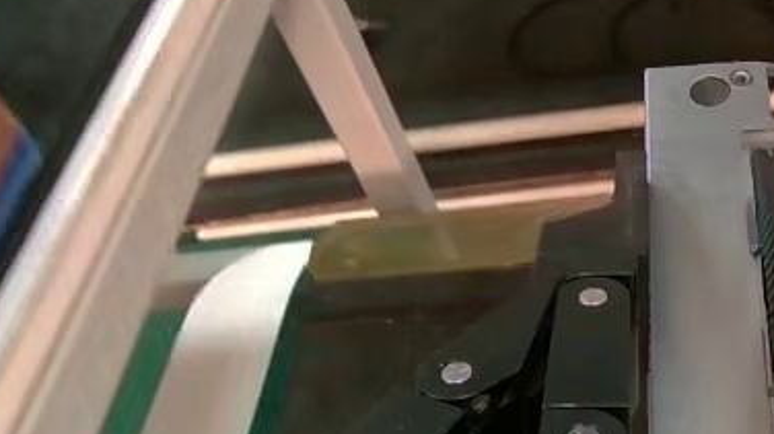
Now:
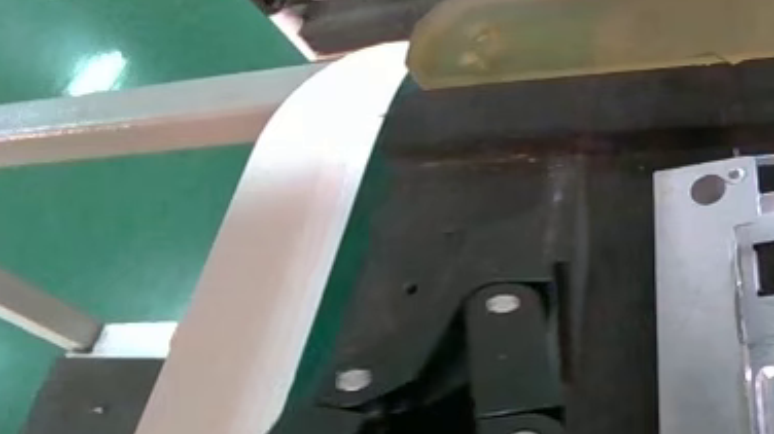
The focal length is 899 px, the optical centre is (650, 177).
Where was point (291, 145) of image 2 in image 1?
[215, 314]
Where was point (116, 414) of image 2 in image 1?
out of view
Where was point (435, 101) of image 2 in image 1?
[328, 287]
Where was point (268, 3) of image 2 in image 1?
hidden
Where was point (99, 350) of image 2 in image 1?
out of view
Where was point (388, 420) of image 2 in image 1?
on the gripper
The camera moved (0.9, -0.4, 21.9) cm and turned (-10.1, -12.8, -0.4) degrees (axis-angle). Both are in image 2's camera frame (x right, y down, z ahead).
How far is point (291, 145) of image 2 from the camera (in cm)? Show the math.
Match in image 1: (215, 314)
Lens distortion: small
Corrected for the turn = (215, 314) rotated by (10.1, 12.8, 0.4) degrees = (445, 147)
Disparity in x = 445 - 291 = 154 px
Pixels from centre = 445 - 650 = -205 px
Depth = (focal length * move right - pixels from centre * move ahead) / disparity = (899 * 0.9 - (-205) * 21.9) / 154 = (809.1 - (-4489.5)) / 154 = 5298.6 / 154 = 34.4 cm
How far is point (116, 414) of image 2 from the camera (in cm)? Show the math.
Match in image 1: out of view, so can't triangulate
Depth by eye ~ 75.8 cm
